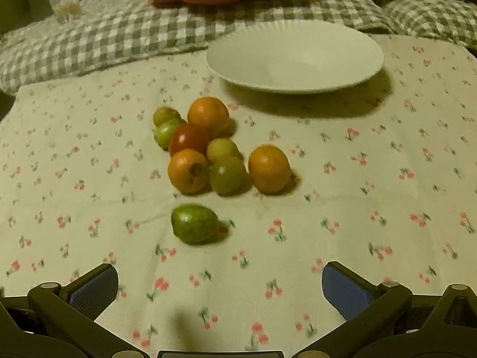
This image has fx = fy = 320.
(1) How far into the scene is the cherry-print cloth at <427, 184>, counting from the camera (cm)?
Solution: ~22.4 centimeters
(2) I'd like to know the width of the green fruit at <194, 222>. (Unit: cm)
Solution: ~3.2 centimeters
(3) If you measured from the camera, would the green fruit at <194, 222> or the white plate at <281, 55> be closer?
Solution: The green fruit
